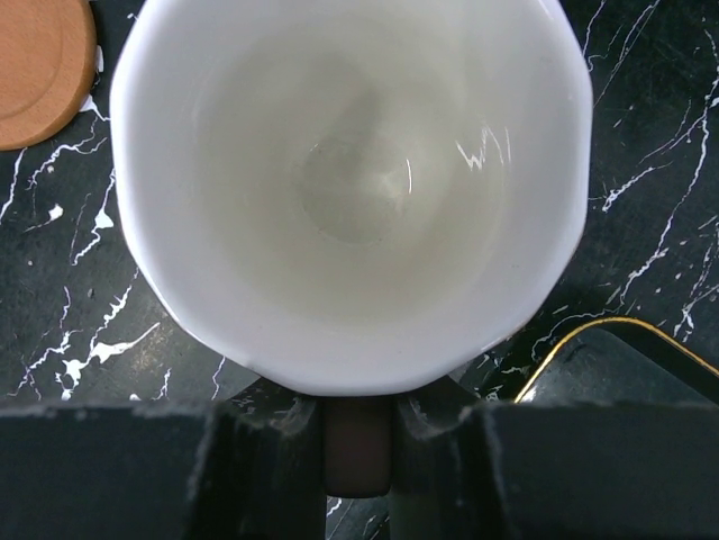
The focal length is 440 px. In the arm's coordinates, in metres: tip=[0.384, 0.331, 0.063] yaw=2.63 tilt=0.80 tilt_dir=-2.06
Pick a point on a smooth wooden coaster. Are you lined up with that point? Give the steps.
Smooth wooden coaster: pixel (48, 39)
Spot straight below the gripper: (358, 332)
Error right in the image ≈ -0.124 m
Error up in the image ≈ 0.111 m
Image right, in the arm's axes = (cos(yaw), sin(yaw)) = (cos(2.63), sin(2.63)) = (-0.872, 0.490)
Image up, in the arm's axes = (-sin(yaw), cos(yaw)) = (-0.490, -0.872)
Move = error right × image right + error up × image up = -0.124 × (-0.872, 0.490) + 0.111 × (-0.490, -0.872) = (0.054, -0.158) m
New position = tip + move = (0.384, 0.331) + (0.054, -0.158) = (0.438, 0.173) m
Distance to move = √(0.054² + (-0.158)²) = 0.167 m
Lined up (within 0.02 m)? 0.167 ≥ 0.02, so no
